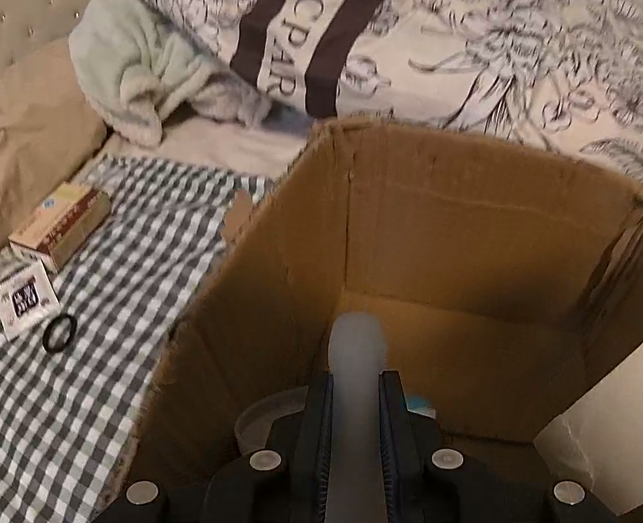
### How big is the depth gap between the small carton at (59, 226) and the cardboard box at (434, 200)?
10.5 cm

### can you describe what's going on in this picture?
a black gripper is held over an open brown cardboard box, with a translucent whitish rounded object in the middle between its fingers. to the left, a small carton, a white packet and a black ring lie on a black and white checkered cloth. behind the box there's floral fabric with dark stripes, plus a bunched-up pale fuzzy cloth and a tan pillow-like shape.

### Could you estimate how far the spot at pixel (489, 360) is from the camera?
26.7 cm

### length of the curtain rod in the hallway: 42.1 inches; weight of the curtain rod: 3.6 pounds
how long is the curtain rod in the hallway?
42.1 inches

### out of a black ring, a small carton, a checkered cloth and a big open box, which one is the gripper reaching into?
box

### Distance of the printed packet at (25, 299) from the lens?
30.3 cm

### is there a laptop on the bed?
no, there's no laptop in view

